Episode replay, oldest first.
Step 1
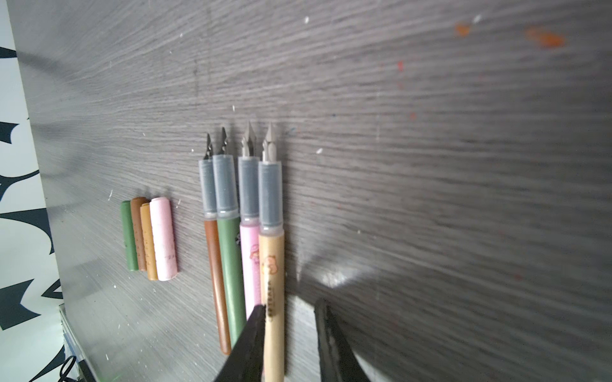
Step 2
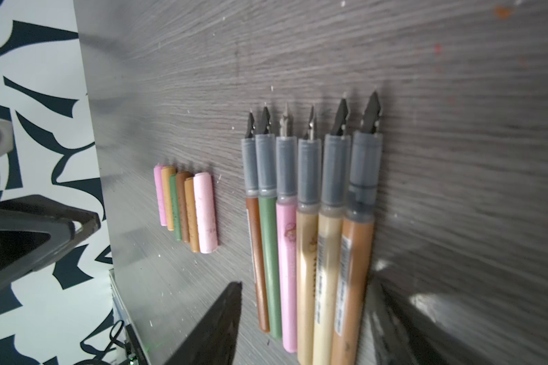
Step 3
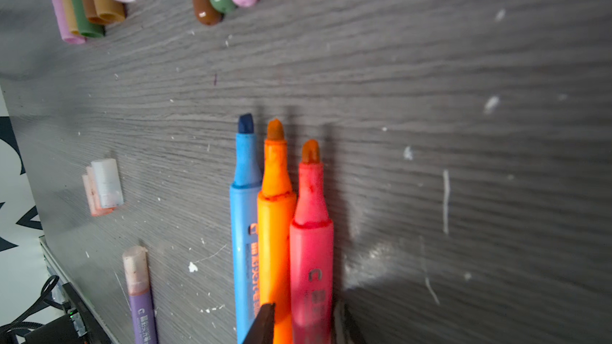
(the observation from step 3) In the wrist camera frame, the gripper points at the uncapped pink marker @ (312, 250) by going up.
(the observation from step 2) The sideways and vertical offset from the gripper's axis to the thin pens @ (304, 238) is 0.000 m left and 0.012 m up.
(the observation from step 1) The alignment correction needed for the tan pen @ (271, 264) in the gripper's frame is 0.009 m left and 0.018 m up.
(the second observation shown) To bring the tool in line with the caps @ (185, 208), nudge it left.
